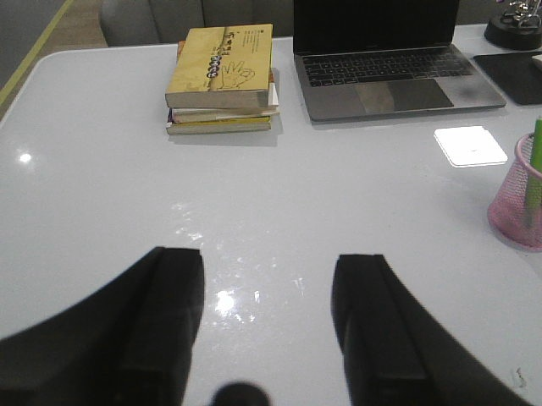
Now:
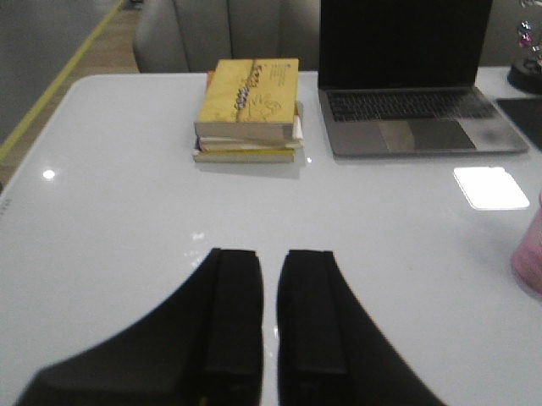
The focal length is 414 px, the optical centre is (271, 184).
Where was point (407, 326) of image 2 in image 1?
hidden
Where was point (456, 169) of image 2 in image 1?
[436, 130]
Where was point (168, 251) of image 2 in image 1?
[145, 226]
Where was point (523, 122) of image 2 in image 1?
[501, 77]
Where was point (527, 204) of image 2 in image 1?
[505, 159]
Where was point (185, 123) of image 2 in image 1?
[157, 96]
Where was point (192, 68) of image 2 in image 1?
[163, 40]
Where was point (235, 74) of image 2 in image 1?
[206, 43]
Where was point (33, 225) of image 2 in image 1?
[3, 207]
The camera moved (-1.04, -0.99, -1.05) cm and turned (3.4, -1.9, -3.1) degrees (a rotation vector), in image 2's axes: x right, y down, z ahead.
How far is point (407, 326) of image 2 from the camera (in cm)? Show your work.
In image 1: hidden, so can't triangulate
Depth by eye: about 42.4 cm
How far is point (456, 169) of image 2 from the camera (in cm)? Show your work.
In image 1: (436, 130)
Lens distortion: small
Without the rotation = (436, 130) rotated by (-3.4, 1.9, 3.1) degrees = (453, 164)
Shift in y = 164 - 169 = -5 px, too small to triangulate
Depth by eye: about 62.0 cm
